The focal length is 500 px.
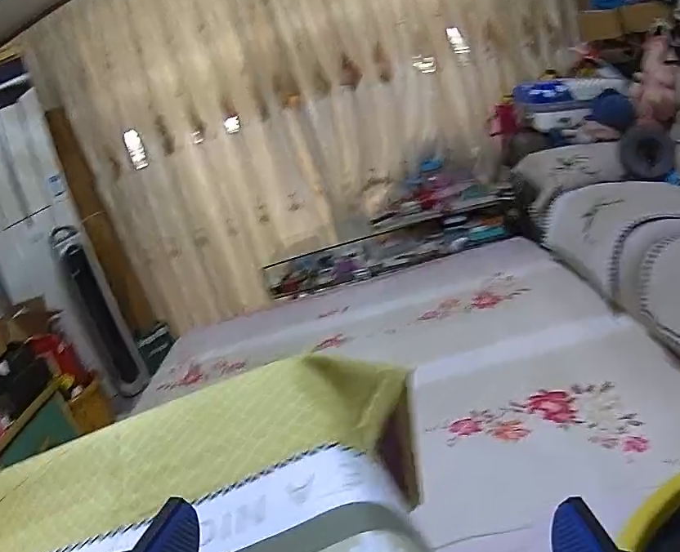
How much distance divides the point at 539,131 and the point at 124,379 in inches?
92.62

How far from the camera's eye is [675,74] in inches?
66.40

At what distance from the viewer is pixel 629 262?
1.251 m

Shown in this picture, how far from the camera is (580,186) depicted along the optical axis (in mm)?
1802

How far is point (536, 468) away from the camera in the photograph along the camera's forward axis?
92.8 centimetres

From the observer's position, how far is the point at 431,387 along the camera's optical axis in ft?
4.463

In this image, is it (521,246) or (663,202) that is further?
(521,246)

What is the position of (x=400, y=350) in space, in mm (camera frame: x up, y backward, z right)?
(-244, -1632, 197)

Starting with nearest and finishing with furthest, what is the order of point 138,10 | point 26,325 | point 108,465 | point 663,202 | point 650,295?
point 108,465, point 650,295, point 663,202, point 26,325, point 138,10

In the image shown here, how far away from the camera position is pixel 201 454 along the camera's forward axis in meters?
0.340

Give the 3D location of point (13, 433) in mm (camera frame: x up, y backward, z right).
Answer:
(-558, -1647, -1337)

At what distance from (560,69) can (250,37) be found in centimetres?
171.6

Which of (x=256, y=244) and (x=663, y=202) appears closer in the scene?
(x=663, y=202)

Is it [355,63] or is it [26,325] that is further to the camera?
[355,63]

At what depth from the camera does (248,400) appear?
37.9 cm

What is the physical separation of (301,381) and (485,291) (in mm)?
1604

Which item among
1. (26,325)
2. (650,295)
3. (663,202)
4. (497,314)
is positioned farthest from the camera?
(26,325)

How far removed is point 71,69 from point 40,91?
238 millimetres

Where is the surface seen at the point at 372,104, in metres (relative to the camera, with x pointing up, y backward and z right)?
(0.968, -2.706, 0.166)

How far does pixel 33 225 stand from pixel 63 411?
1014mm

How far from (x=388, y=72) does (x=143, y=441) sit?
2.631 meters

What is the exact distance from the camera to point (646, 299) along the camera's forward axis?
45.43 inches

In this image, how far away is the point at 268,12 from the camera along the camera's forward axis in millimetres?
2532
